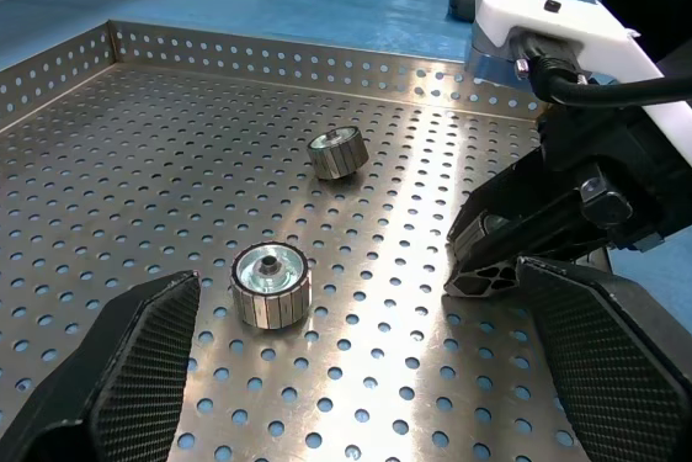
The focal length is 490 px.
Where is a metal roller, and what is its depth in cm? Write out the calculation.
Pixel: (271, 277)
Opposite edges: (270, 242), (270, 328)
Apparent span = 328 - 242 = 86 px
Real span: about 3.8 cm
Distance from the camera = focal length * real span / apparent span = 490 * 3.8 / 86 = 21.7 cm
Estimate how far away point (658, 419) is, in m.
0.064
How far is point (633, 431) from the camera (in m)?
0.068
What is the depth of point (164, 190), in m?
0.292
